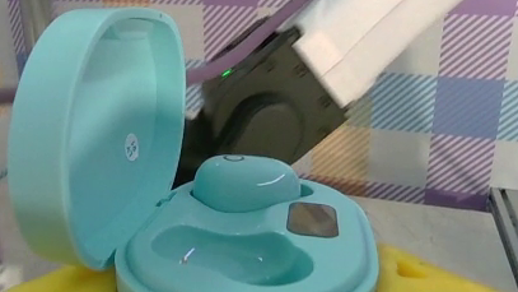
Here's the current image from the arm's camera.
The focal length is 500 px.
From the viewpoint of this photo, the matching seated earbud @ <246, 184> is 0.09 meters away.
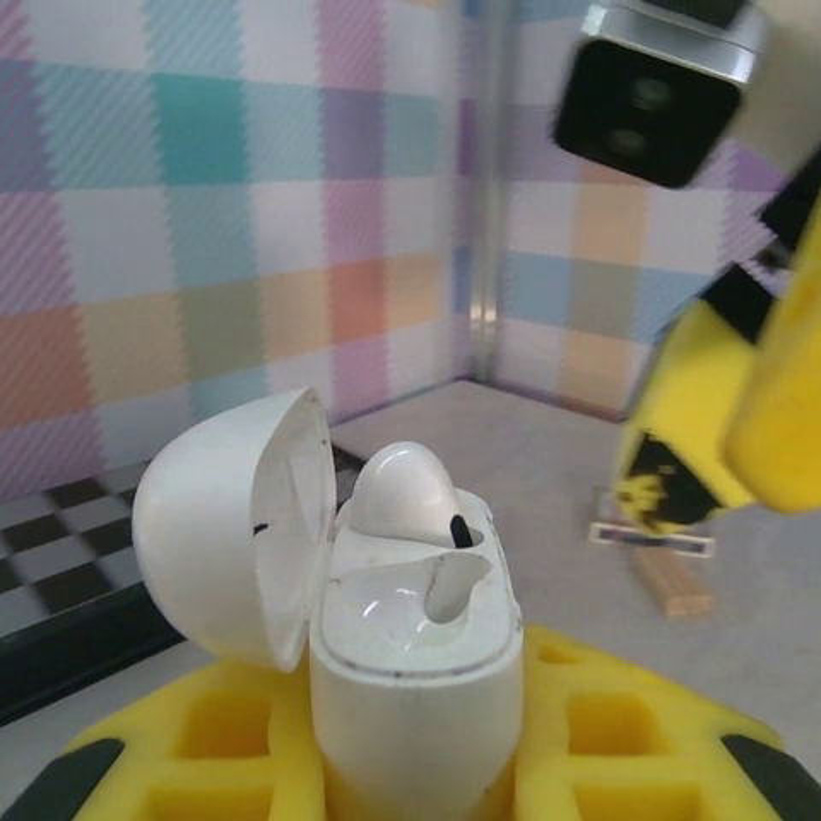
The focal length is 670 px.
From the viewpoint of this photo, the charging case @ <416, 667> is 0.05 meters away.
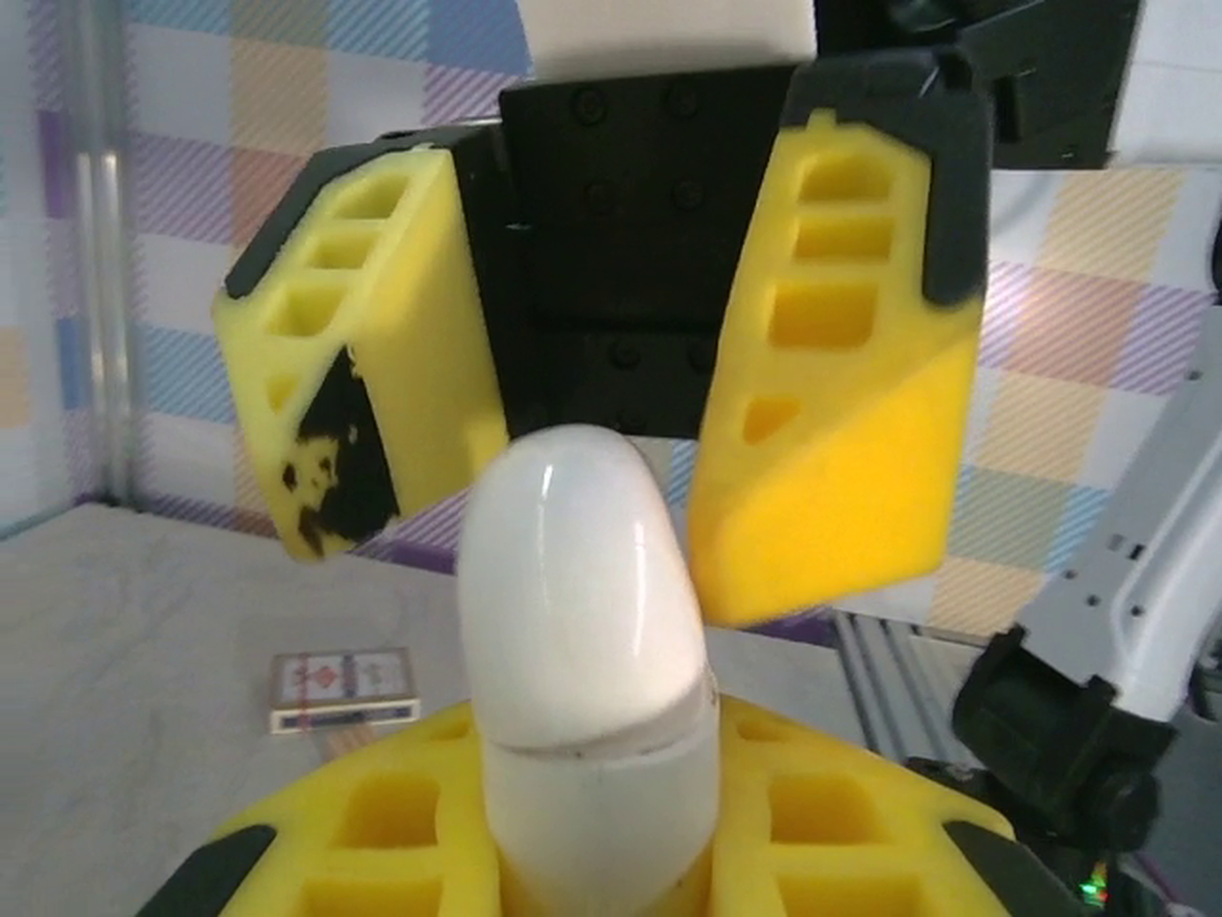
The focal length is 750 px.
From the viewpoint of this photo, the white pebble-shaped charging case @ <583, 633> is 0.06 meters away.
